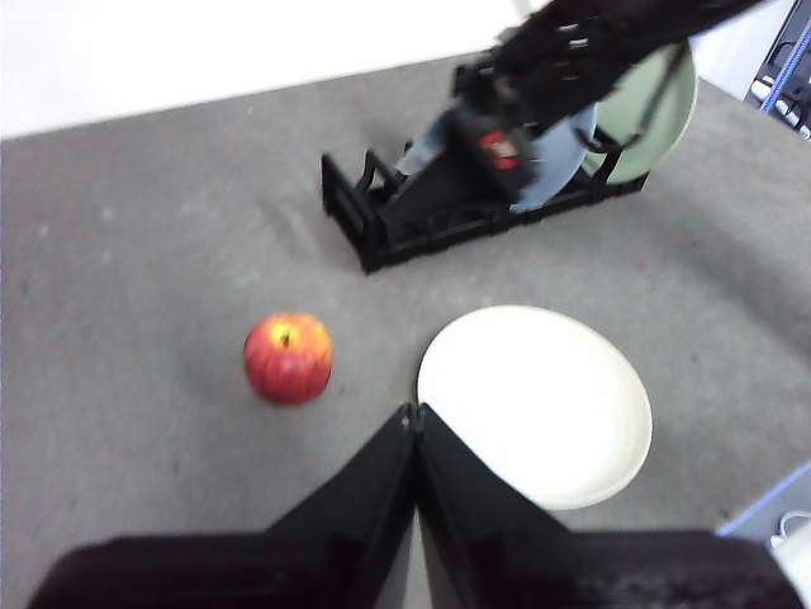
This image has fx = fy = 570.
Input: I'm wondering how far the apple at pixel (288, 348) is from the plate at pixel (534, 390). No need to be exact. Spell it out.
Output: twenty-two centimetres
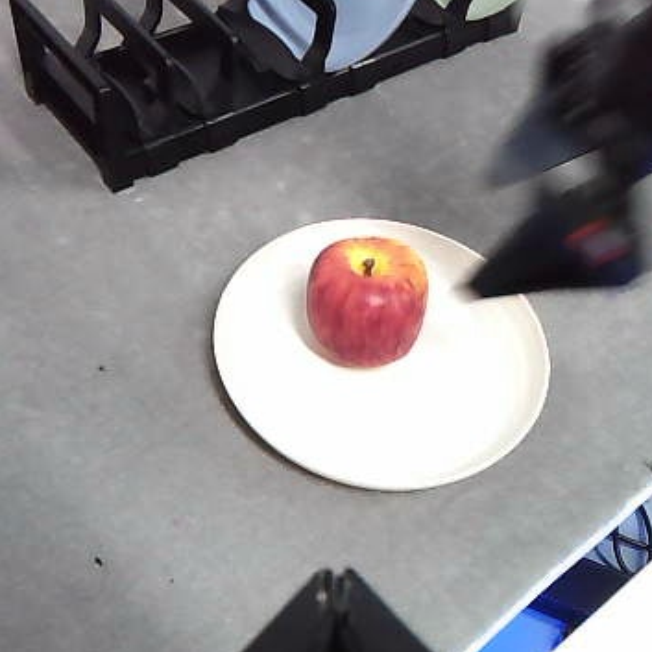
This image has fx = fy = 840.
Input: I'm wondering how far the rack at pixel (170, 95) is from the plate at pixel (422, 422). No need to be exact. Spell it out.
Output: twenty-seven centimetres
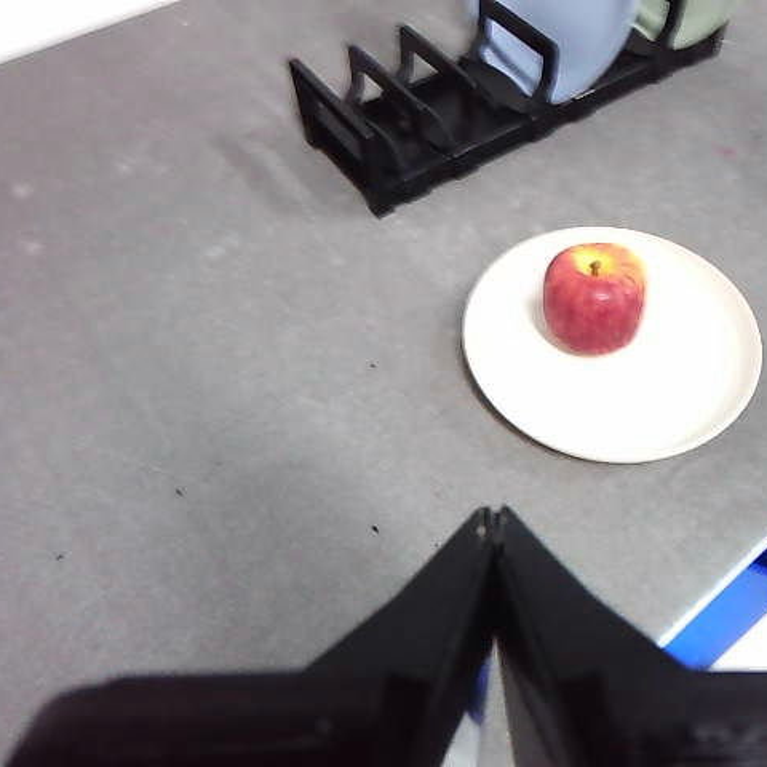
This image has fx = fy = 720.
Input: I'm wondering how far the plate at pixel (649, 400) is from the apple at pixel (593, 302). No need to be exact. Spell it out.
Output: eight centimetres
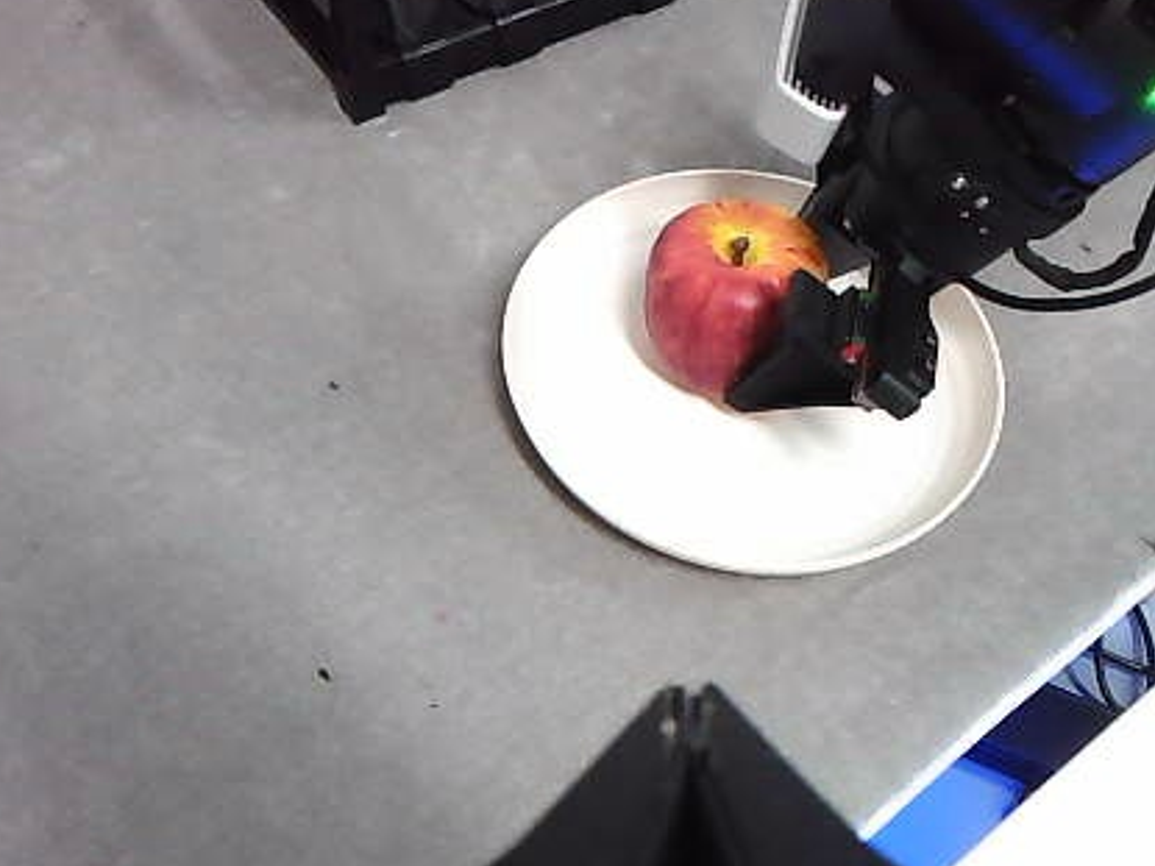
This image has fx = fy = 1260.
Input: I'm wondering how far the plate at pixel (783, 491) is from the apple at pixel (727, 260). No need to be exact. Spell it out.
Output: nine centimetres
